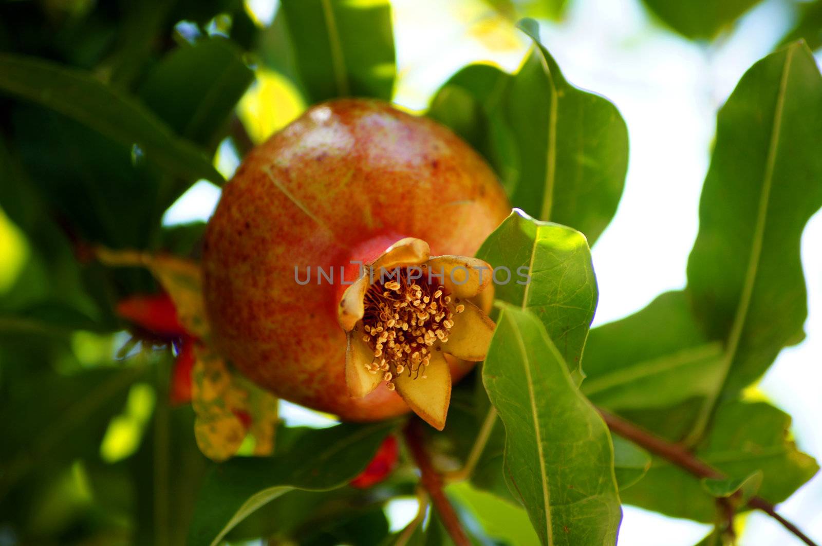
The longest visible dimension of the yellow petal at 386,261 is 1.9 centimeters.
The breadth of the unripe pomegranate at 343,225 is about 5.7 centimeters.
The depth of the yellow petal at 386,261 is 18.7 centimeters.
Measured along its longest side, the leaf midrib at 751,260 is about 8.6 centimeters.
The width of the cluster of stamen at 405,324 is 2.1 centimeters.
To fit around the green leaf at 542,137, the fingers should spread 2.5 centimeters.
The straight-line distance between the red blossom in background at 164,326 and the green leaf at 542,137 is 10.4 centimeters.
